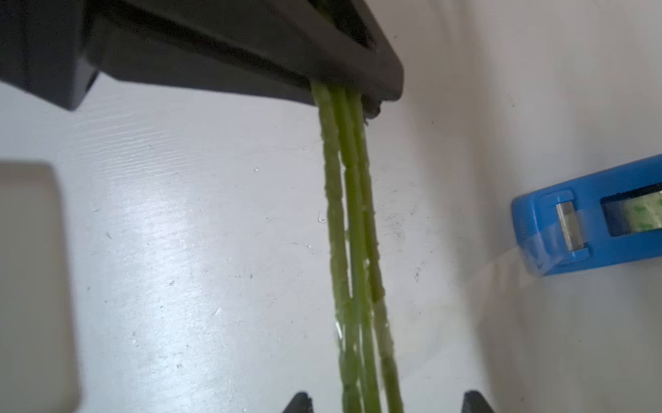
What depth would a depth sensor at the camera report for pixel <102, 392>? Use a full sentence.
The distance between the lens and pixel <102, 392> is 21.9 cm.
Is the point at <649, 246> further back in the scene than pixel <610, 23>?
nope
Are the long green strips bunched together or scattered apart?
They are bunched together, running side by side.
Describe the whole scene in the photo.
A black gripper reaches in from the top left and holds a few long, thin green strips above a white surface. A blue object with a metal piece and an opening lies on the right, and part of a pale, rounded-corner object shows at the left edge. The white surface has small specks and marks on it.
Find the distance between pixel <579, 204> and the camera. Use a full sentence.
Judging by eye, pixel <579, 204> is 17.5 cm from the camera.
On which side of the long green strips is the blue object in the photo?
To the right
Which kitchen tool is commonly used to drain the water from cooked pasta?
A colander
